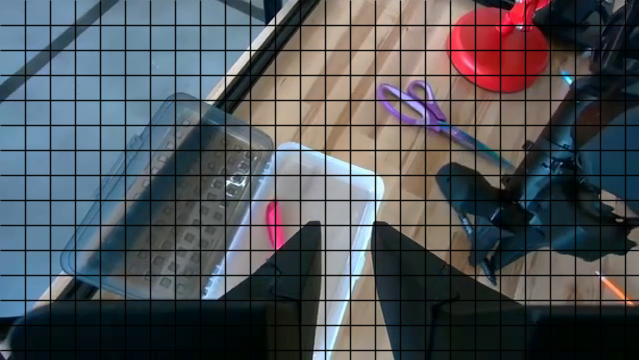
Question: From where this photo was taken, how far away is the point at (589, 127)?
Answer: About 23.9 cm

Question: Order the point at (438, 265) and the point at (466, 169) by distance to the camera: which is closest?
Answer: The point at (438, 265)

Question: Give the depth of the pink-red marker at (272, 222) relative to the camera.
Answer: About 37.2 cm

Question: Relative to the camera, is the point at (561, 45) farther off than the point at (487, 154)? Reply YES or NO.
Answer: YES

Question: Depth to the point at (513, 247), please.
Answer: About 34.7 cm

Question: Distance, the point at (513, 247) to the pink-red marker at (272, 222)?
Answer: About 26.7 cm

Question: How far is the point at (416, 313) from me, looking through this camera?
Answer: About 7.0 cm

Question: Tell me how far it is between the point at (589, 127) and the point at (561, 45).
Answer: About 39.5 cm

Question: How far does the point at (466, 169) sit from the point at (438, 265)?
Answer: About 29.8 cm

